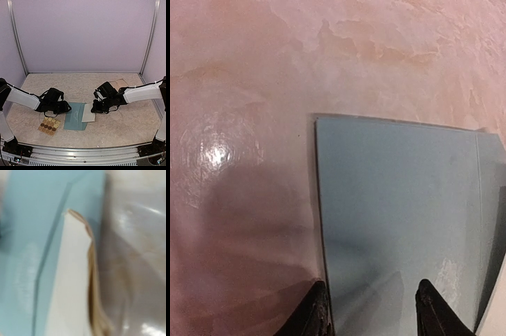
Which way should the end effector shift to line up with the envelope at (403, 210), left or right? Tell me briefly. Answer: Right for the envelope at (403, 210).
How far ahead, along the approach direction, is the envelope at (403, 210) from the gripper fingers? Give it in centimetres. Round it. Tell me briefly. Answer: Roughly 4 centimeters ahead of the tips.
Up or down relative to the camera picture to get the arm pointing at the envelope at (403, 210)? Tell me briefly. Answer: The gripper should go up.
